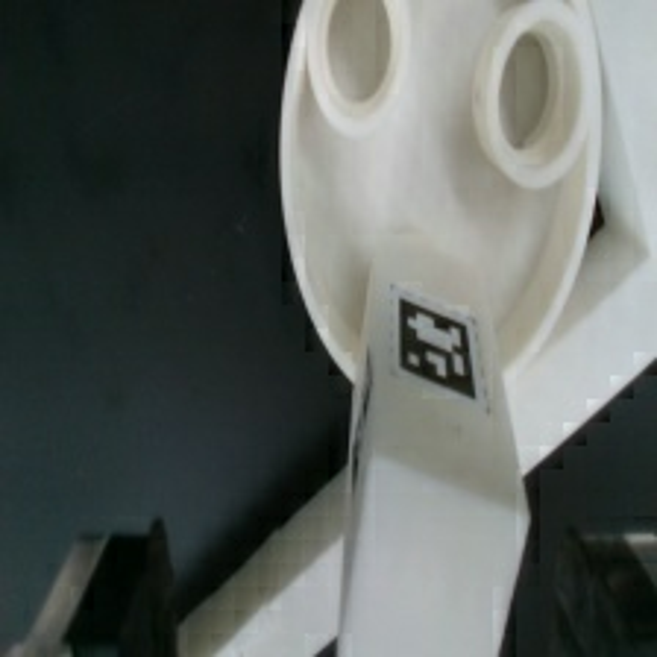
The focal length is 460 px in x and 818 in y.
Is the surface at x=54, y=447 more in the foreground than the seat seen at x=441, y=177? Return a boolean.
false
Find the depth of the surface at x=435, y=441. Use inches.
4 inches
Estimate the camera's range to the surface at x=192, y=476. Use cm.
20 centimetres
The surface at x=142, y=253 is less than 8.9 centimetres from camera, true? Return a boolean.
false
